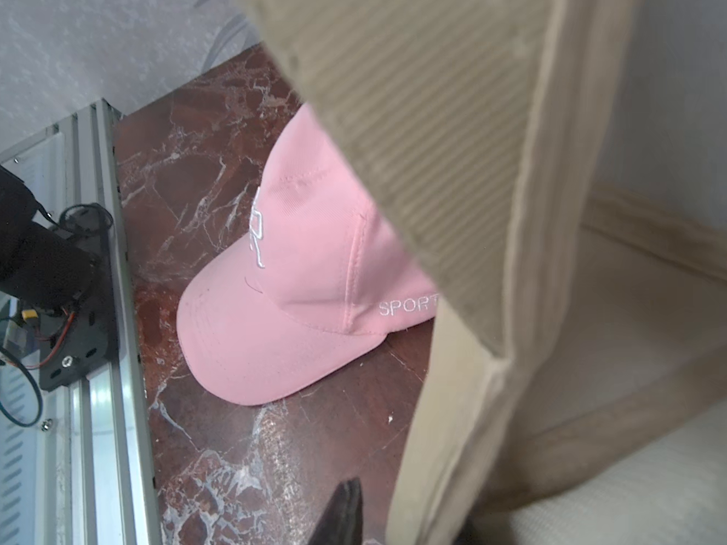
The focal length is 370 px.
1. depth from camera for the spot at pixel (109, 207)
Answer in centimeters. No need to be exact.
47 centimeters
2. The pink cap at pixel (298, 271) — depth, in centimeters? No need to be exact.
24 centimeters
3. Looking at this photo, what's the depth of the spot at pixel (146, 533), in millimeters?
276 millimeters
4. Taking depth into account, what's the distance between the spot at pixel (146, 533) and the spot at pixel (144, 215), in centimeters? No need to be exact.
30 centimeters
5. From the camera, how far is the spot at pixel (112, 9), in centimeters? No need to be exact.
53 centimeters
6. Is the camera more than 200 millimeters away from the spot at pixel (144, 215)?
yep
